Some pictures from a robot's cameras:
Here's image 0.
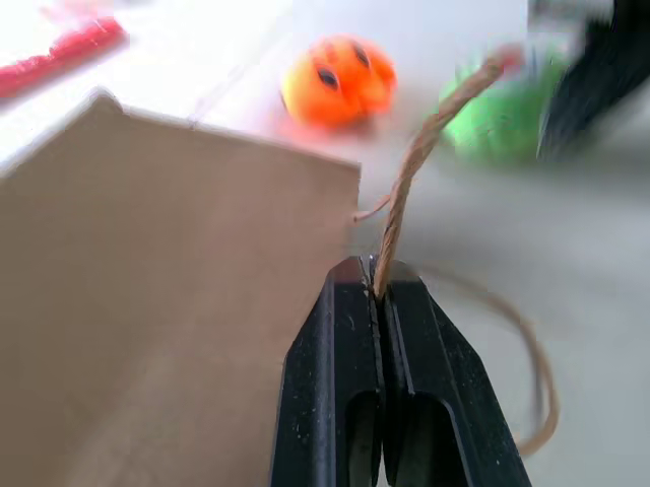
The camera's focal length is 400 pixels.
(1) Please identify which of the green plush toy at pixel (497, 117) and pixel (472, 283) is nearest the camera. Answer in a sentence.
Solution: It's pixel (472, 283).
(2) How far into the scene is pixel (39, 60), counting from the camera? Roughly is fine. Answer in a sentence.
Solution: Its depth is about 41 centimetres.
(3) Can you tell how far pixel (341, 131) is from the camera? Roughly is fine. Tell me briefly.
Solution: Estimated at 32 centimetres.
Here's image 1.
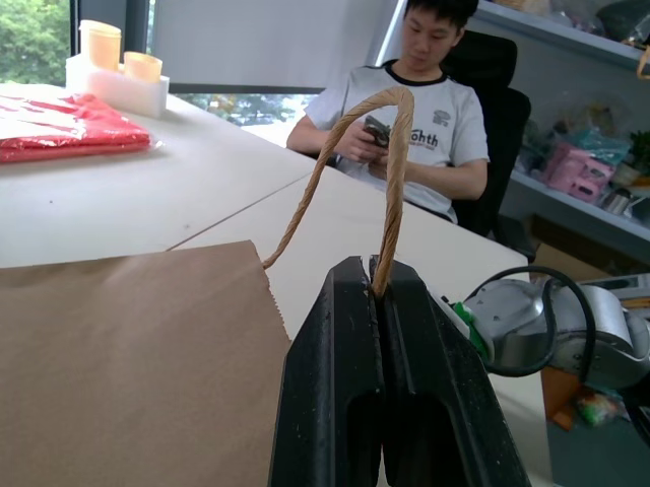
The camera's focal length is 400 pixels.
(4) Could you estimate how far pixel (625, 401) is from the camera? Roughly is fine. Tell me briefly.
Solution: Roughly 30 centimetres from the viewpoint.
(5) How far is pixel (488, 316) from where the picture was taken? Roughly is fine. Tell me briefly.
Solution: About 30 centimetres.
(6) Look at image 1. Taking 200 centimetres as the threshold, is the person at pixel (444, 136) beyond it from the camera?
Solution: no
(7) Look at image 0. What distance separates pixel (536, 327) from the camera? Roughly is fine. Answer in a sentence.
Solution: It's roughly 19 centimetres from the lens.
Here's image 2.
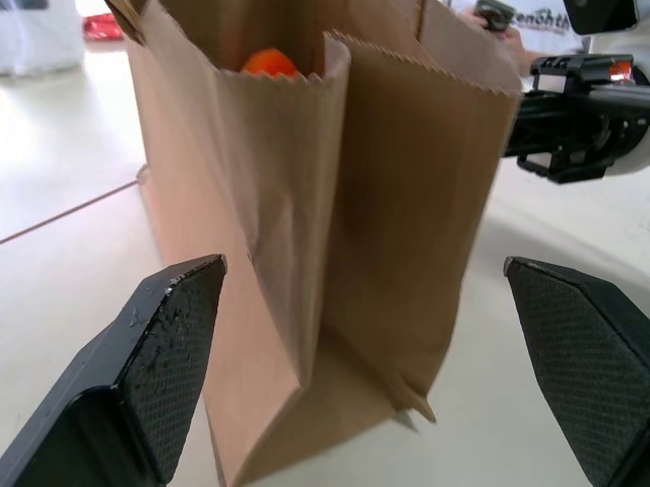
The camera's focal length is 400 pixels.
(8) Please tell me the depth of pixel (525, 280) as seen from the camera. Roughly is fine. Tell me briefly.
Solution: Approximately 9 centimetres.
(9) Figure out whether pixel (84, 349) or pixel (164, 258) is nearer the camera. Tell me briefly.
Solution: Pixel (84, 349).
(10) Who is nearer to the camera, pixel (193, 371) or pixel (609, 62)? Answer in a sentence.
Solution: Pixel (193, 371) is closest.
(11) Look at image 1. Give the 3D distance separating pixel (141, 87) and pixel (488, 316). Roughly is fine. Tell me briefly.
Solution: Estimated: 63 centimetres.
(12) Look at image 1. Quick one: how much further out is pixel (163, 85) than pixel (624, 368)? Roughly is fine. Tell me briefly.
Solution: 40 centimetres.
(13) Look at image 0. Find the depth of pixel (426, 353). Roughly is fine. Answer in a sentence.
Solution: I'd estimate 6 centimetres.
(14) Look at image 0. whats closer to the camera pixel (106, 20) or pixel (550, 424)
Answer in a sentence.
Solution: The closer one is pixel (550, 424).
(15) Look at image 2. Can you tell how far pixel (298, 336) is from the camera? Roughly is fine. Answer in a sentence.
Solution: The depth is 10 centimetres.
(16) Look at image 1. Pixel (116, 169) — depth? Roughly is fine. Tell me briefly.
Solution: Close to 51 centimetres.
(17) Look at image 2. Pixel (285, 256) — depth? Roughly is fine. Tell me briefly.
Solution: Depth: 9 centimetres.
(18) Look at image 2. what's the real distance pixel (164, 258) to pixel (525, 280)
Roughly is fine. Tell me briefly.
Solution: ~19 centimetres
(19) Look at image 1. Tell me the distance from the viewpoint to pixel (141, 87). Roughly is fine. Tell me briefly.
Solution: About 65 centimetres.
